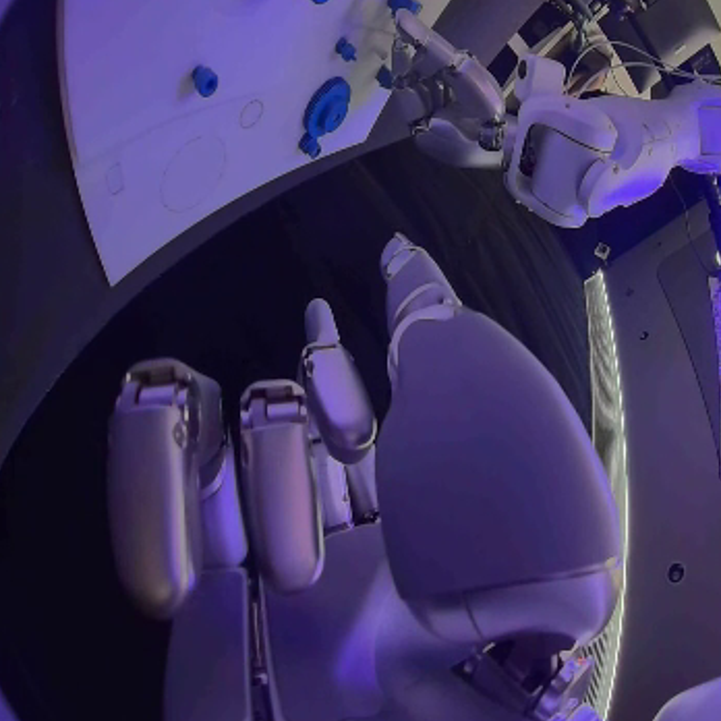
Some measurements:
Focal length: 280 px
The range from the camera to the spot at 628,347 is 53.6in.
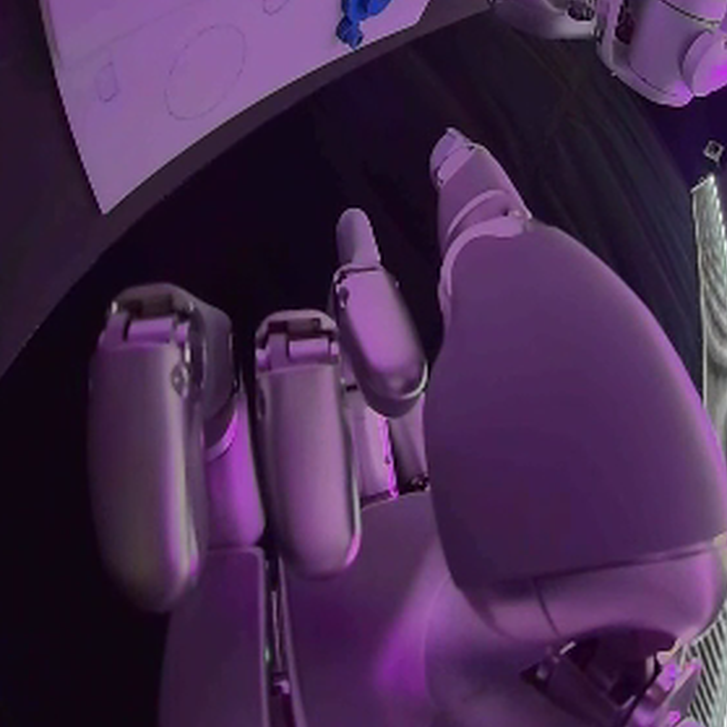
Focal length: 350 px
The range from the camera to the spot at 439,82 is 29.1in.
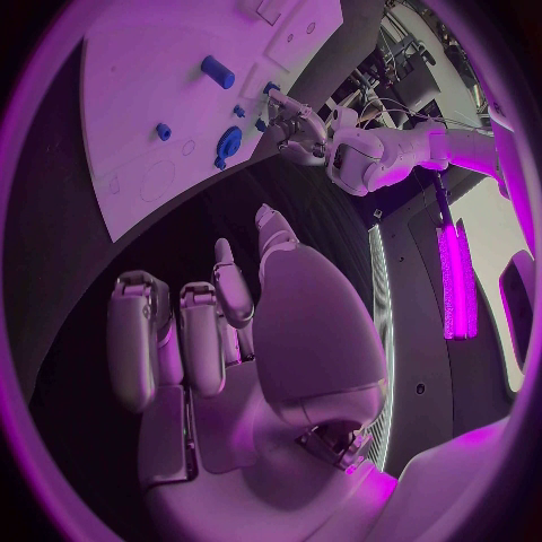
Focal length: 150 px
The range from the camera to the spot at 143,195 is 6.7in.
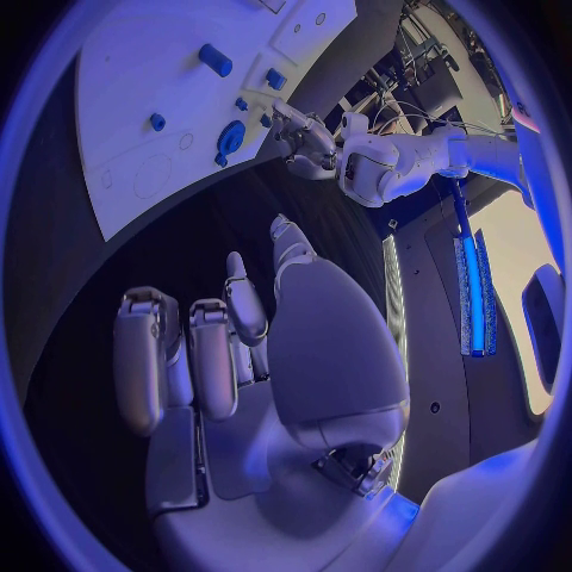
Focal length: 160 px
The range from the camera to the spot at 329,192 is 62.5in.
